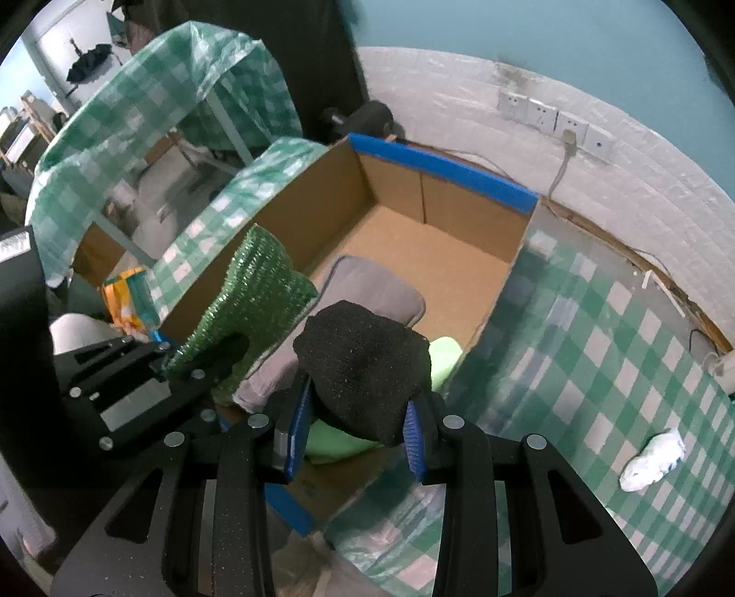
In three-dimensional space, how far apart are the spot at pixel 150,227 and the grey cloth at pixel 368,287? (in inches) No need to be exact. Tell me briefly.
My estimate is 61 in.
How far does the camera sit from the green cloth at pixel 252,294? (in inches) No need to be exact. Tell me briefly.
Close to 6 in.
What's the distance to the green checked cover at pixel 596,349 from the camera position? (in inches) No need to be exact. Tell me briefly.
The depth is 8 in.
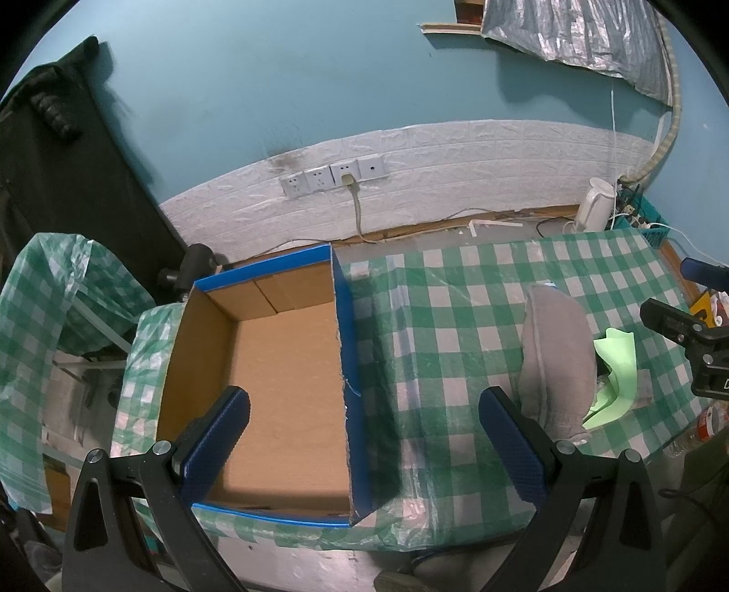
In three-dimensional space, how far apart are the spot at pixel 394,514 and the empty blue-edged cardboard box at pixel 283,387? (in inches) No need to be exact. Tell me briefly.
My estimate is 9 in.
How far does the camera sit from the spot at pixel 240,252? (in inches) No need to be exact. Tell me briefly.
Close to 41 in.
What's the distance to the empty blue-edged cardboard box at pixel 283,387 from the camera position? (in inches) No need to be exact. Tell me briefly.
The depth is 14 in.
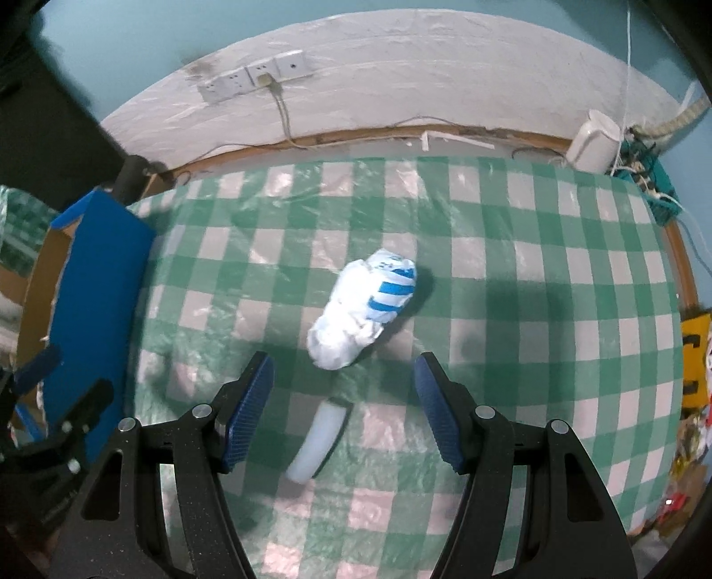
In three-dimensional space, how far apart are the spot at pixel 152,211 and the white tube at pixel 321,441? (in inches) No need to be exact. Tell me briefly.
My estimate is 14 in.
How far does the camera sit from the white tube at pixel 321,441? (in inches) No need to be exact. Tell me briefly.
Close to 7 in.
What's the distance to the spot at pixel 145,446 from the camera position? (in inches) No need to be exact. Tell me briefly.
The depth is 2 in.
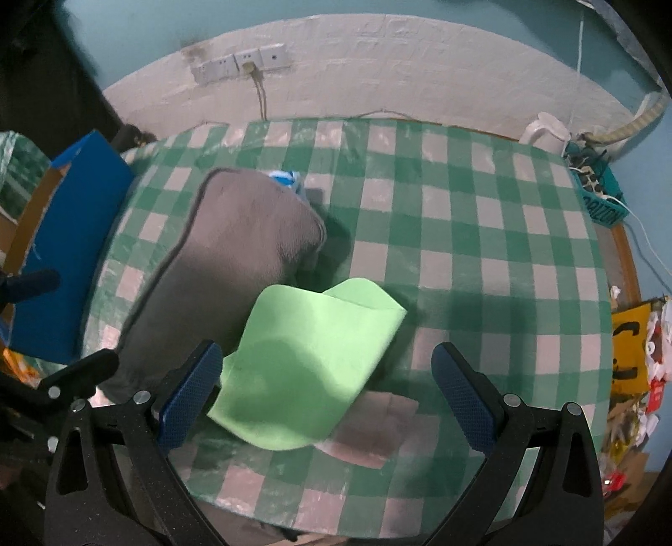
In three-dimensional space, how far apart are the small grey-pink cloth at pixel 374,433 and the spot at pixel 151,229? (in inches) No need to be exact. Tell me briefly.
My estimate is 12 in.
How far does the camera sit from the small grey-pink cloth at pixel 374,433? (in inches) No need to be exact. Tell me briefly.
Close to 5 in.
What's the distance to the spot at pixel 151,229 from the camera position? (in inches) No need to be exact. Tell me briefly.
The depth is 10 in.
